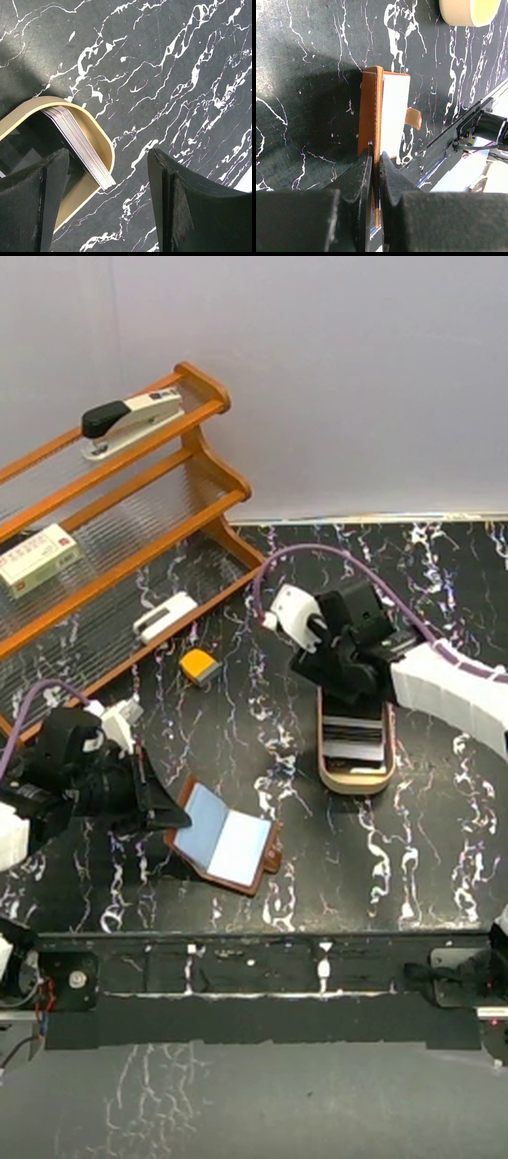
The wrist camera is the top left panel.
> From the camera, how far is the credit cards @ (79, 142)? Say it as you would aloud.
six inches
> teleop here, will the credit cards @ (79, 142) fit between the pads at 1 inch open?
yes
